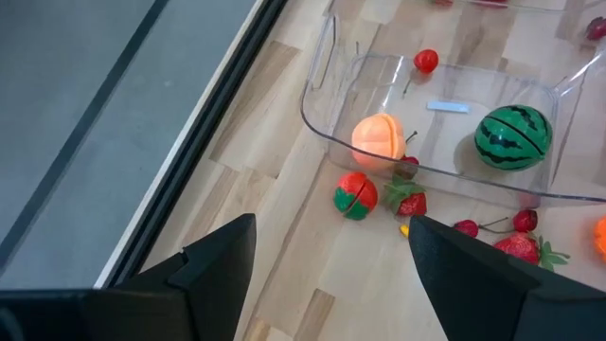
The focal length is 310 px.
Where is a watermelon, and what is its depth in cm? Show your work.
Pixel: (512, 135)
Edges: (513, 105), (513, 170)
Span in pixels = 170 - 105 = 65 px
Physical span ≈ 6.0 cm
Distance = focal length × physical span / span in pixels = 310 × 6.0 / 65 = 28.6 cm
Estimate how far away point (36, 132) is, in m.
1.485
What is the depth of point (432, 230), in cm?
9.0
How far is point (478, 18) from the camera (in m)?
0.362
